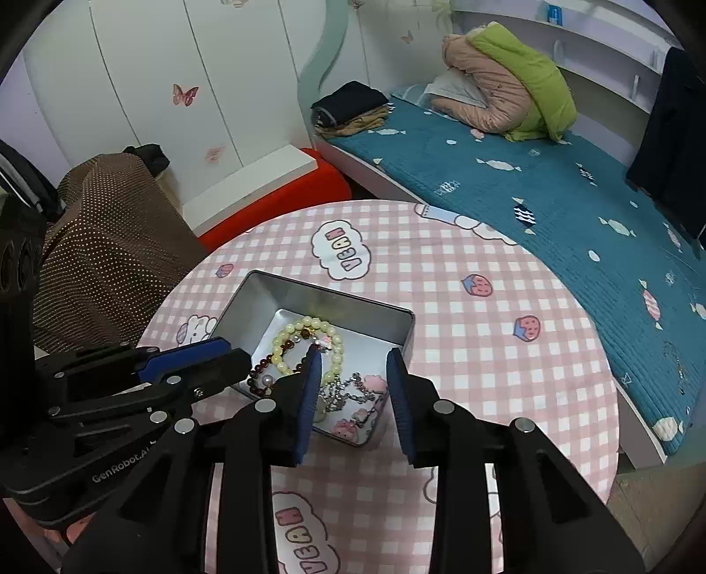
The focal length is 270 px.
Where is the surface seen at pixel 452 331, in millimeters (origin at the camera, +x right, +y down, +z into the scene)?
(89, 40, 232)

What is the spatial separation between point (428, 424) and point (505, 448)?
0.087 feet

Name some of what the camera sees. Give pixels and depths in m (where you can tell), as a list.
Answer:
- dark red bead bracelet [259,369]
- pink charm [375,382]: 0.218 m
- cream bead bracelet [283,340]
- open silver tin [309,305]: 0.235 m
- silver chain [349,389]

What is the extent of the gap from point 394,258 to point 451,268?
0.062 metres

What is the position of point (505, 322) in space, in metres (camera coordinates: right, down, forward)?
(0.143, 0.033, 0.225)

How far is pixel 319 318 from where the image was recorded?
253mm

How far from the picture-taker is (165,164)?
846mm

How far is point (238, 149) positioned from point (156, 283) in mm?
879

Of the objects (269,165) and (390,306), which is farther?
(269,165)

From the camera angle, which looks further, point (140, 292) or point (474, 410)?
point (140, 292)

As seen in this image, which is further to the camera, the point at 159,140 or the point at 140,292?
the point at 159,140

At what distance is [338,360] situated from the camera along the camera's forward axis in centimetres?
22.8

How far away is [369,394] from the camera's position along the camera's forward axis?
212 mm

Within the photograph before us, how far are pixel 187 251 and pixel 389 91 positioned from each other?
1.353 metres

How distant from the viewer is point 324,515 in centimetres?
15.8

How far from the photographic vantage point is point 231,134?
104.2 cm

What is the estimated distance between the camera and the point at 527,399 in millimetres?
181

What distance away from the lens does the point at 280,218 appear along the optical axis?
36.2cm
